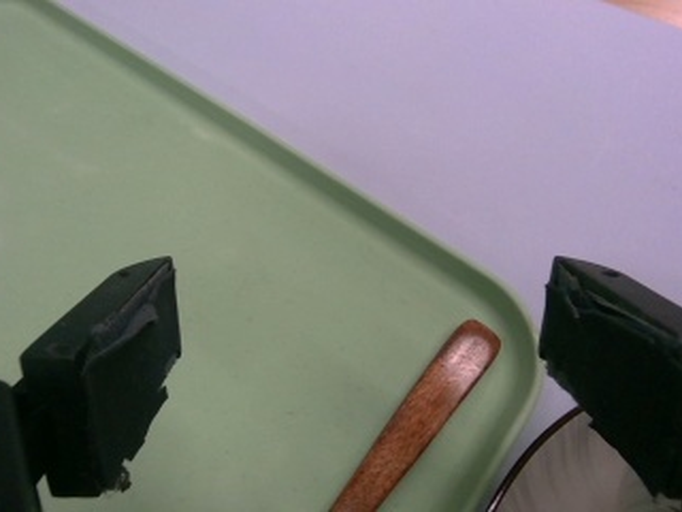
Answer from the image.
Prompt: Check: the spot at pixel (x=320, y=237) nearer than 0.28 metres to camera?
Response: Yes.

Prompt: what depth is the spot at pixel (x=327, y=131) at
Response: 0.230 metres.

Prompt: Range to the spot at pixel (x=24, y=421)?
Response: 0.060 metres.

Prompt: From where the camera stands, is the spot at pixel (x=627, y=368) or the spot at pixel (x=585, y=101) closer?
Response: The spot at pixel (x=627, y=368).

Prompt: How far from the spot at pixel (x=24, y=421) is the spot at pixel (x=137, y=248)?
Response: 0.138 metres.

